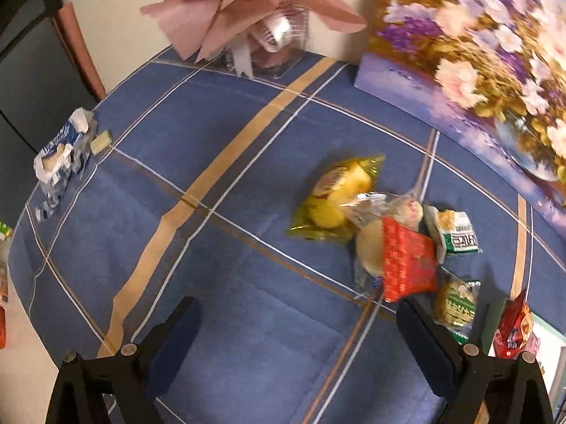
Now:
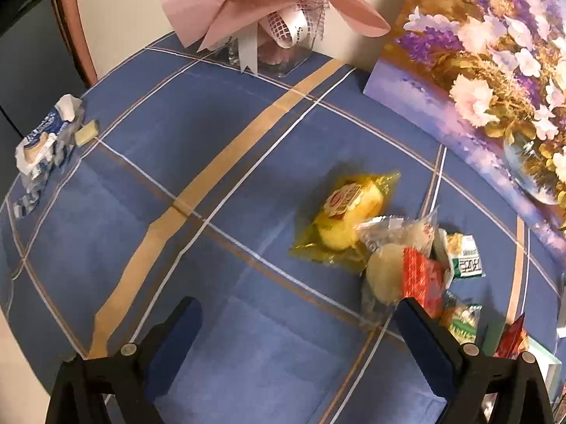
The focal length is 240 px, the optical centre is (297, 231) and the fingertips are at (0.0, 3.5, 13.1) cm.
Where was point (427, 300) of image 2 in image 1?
[419, 275]
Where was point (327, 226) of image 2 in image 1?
[314, 206]
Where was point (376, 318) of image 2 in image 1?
[370, 292]
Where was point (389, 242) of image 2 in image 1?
[375, 218]
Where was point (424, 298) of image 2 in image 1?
[416, 273]
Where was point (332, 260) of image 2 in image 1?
[323, 237]
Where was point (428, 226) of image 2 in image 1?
[411, 200]
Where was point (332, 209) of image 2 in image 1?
[320, 191]
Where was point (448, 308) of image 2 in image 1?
[443, 283]
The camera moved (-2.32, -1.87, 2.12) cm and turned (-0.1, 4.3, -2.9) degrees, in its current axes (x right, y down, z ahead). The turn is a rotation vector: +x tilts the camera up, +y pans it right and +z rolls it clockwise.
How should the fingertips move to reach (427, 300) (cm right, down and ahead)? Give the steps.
Same point in image 1: (419, 275)
Lens distortion: too large to triangulate
Estimated depth ≈ 17.8 cm
Right of the camera ≈ 11.1 cm
Down from the camera ≈ 5.9 cm
Offset = (right, down, depth) - fingertips = (11.1, 5.9, 17.8) - (0.0, 3.5, 13.1) = (11.1, 2.4, 4.7) cm
Between the fingers? no
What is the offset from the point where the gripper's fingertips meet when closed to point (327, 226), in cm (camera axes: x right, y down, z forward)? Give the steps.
Same point in image 1: (314, 206)
Lens distortion: small
With the camera's turn undone = (314, 206) rotated by (0.1, -4.3, 2.9) degrees = (297, 206)
Disparity in x = 297 - 327 = -30 px
Pixels from centre = 297 - 297 = 0 px
Depth = (focal length · move right - pixels from centre · move ahead) / disparity = (240 · (-2.32) - 0 · 2.12) / (-30) = (-556.8 - 0) / (-30) = -556.8 / (-30) = 18.6 cm
Right of the camera = (x - centre x) · depth / focal length = (327 - 297) · 18.6 / 240 = 2.3 cm
Down from the camera = (y - centre y) · depth / focal length = (226 - 231) · 18.6 / 240 = -0.4 cm
Offset = (right, down, depth) - fingertips = (2.3, -0.4, 18.6) - (0.0, 3.5, 13.1) = (2.3, -3.9, 5.5) cm
Between the fingers? no
